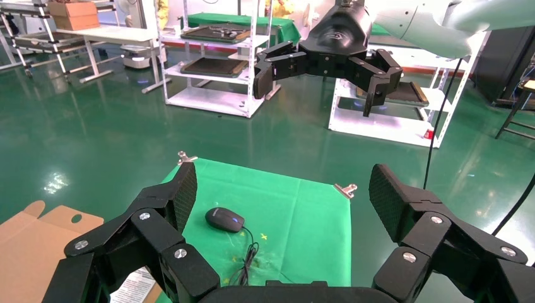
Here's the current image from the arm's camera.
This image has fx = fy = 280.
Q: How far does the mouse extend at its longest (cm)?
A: 9.5
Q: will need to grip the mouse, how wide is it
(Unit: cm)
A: 5.0
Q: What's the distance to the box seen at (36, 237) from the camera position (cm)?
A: 62.4
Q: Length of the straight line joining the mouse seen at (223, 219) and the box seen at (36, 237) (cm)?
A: 42.7
